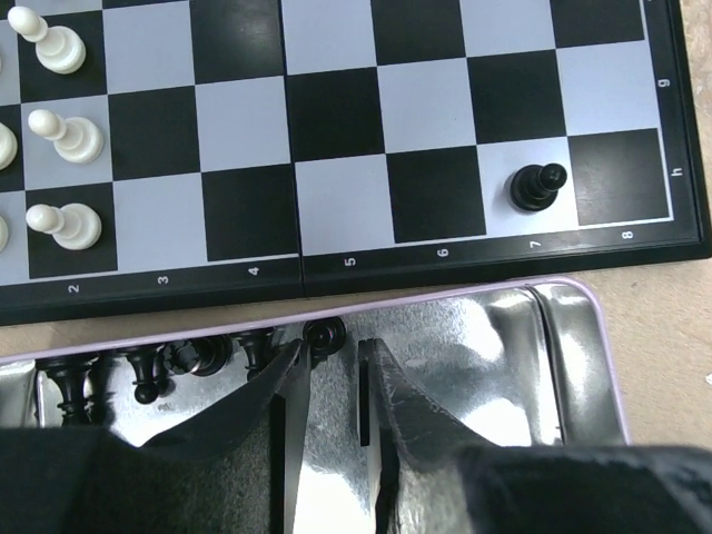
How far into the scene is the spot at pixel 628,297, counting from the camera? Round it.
0.17 metres.
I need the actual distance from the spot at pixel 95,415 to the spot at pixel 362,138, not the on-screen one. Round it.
0.14 metres.
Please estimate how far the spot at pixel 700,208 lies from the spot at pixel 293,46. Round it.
0.15 metres.
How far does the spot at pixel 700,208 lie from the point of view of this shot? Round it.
0.16 metres.
